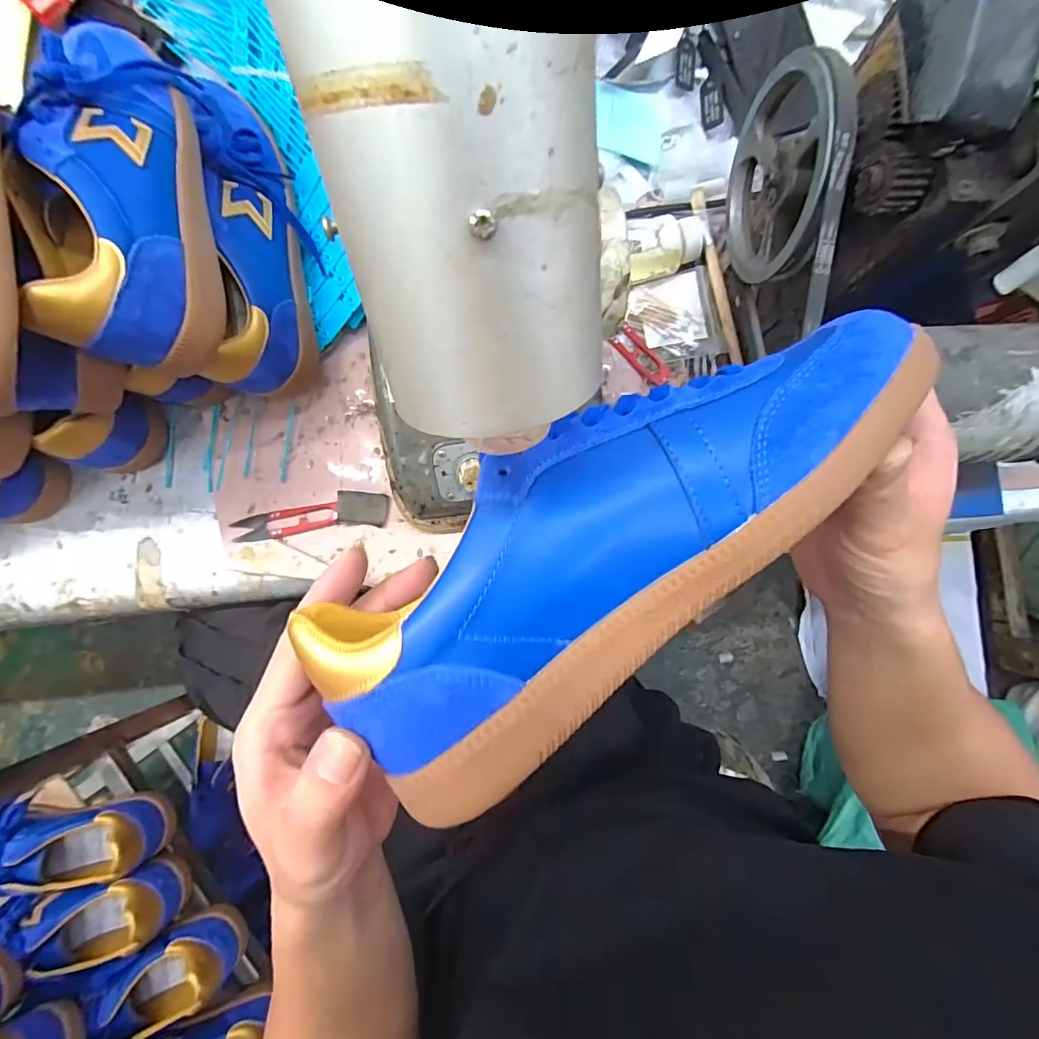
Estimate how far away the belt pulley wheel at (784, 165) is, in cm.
31.2
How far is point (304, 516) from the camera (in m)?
0.433
